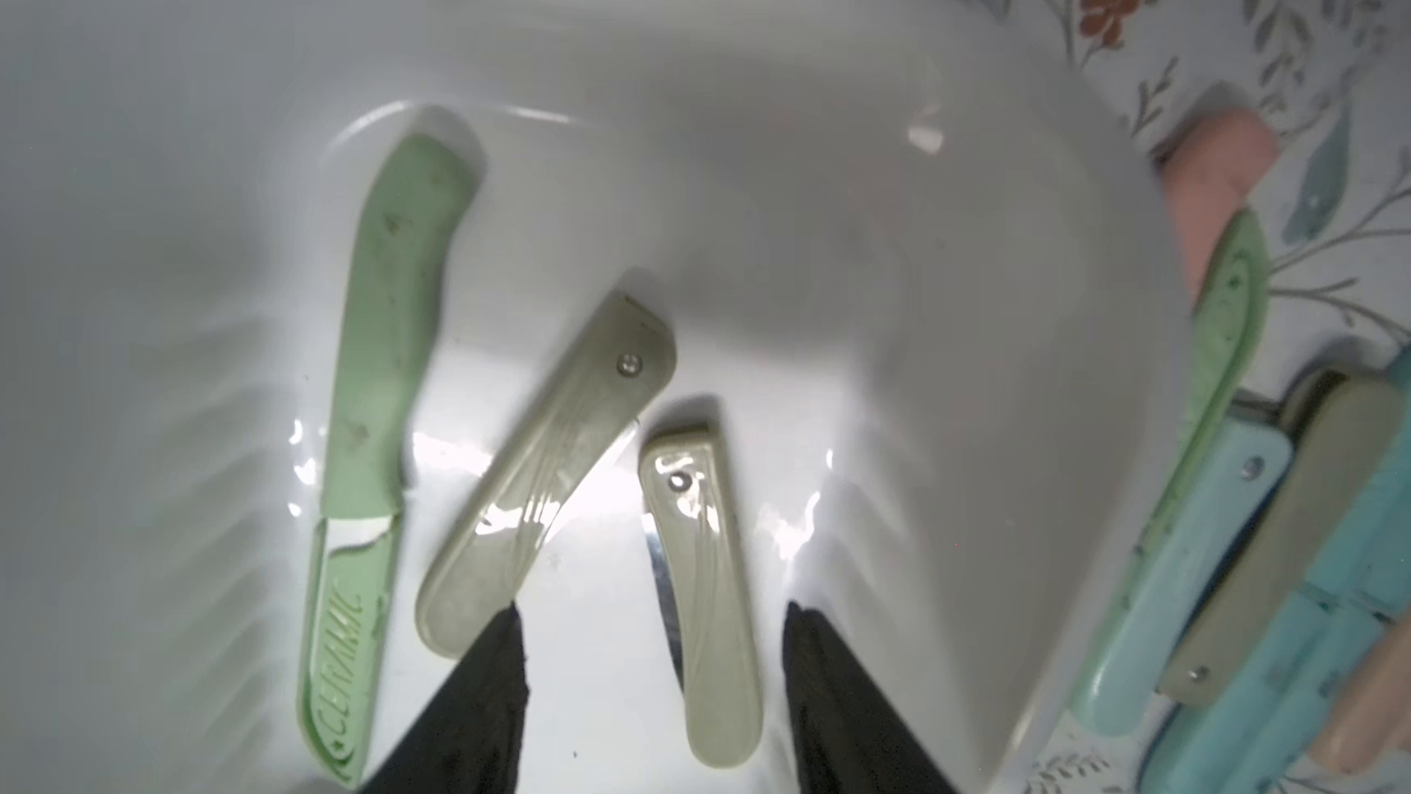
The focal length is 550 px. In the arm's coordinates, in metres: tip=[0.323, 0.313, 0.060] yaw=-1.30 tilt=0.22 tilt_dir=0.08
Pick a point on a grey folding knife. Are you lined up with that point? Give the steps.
Grey folding knife: at (551, 474)
Where the gripper would land: (661, 488)
Offset right in the picture: about -0.028 m
Offset up in the picture: about 0.005 m
Picture right, in the arm's axes = (cos(yaw), sin(yaw)) = (cos(-1.30), sin(-1.30)) = (0.267, -0.964)
Picture up, in the arm's axes = (-sin(yaw), cos(yaw)) = (0.964, 0.267)
Move = offset right * picture right + offset up * picture up = -0.028 * (0.267, -0.964) + 0.005 * (0.964, 0.267) = (-0.003, 0.028) m
Target = tip + move = (0.323, 0.313) + (-0.003, 0.028) = (0.320, 0.341) m
Length of the move = sqrt((-0.003)^2 + 0.028^2) = 0.028 m
Lined up (within 0.02 m)? 0.028 >= 0.02, so no
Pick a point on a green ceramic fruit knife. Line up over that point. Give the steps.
Green ceramic fruit knife: at (377, 319)
Where the gripper would land: (661, 488)
Offset right in the picture: about -0.063 m
Offset up in the picture: about 0.043 m
Picture right, in the arm's axes = (cos(yaw), sin(yaw)) = (cos(-1.30), sin(-1.30)) = (0.267, -0.964)
Picture up, in the arm's axes = (-sin(yaw), cos(yaw)) = (0.964, 0.267)
Move = offset right * picture right + offset up * picture up = -0.063 * (0.267, -0.964) + 0.043 * (0.964, 0.267) = (0.025, 0.072) m
Target = tip + move = (0.323, 0.313) + (0.025, 0.072) = (0.348, 0.385) m
Length of the move = sqrt(0.025^2 + 0.072^2) = 0.076 m
Lined up before the move (within 0.02 m)? 0.076 >= 0.02, so no
